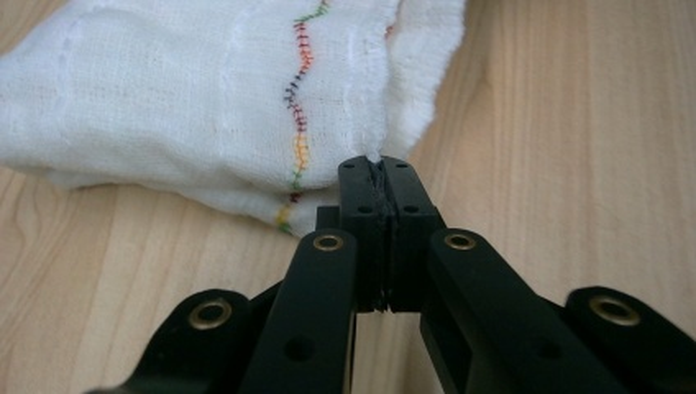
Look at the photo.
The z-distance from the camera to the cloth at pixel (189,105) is 10.3 cm.
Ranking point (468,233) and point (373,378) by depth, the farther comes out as point (373,378).
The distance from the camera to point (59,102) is 10.1 cm.
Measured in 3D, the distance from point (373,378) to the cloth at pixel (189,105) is 9.6 cm.
